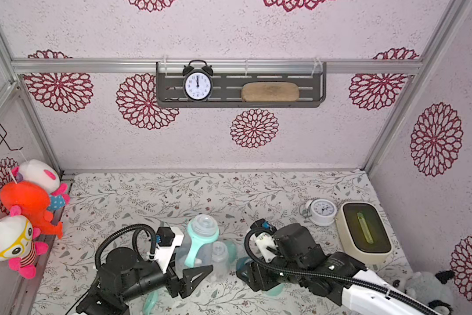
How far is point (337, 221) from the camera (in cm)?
107.1
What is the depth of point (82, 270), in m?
0.979
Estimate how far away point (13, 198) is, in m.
0.898
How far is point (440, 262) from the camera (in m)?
0.919
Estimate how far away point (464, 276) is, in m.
0.838
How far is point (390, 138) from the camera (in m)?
1.127
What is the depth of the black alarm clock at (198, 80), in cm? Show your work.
Edges: (198, 58), (198, 101)
True span ≈ 12.4 cm
Apparent span = 101 - 58 = 43 px
Focal length ≈ 330 px
Distance from the camera = focal length * true span / apparent span = 330 * 12.4 / 43 = 95.2 cm
